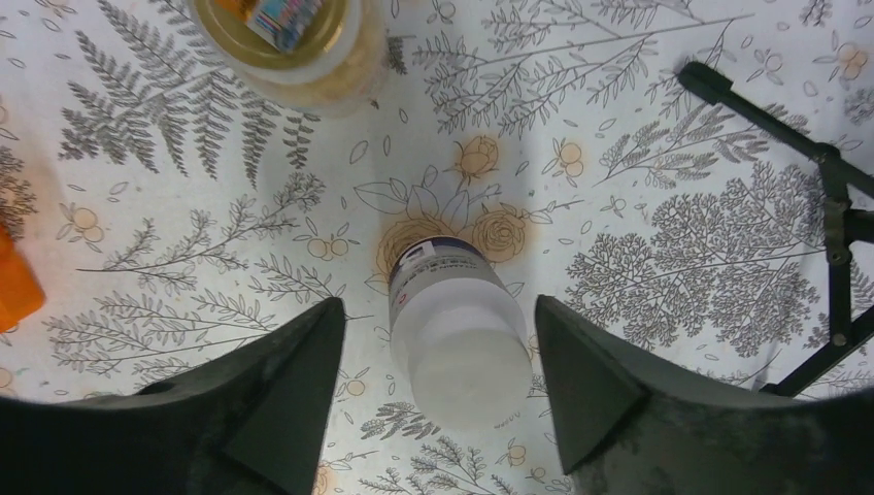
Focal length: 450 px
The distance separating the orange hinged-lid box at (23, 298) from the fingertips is 0.192 meters.
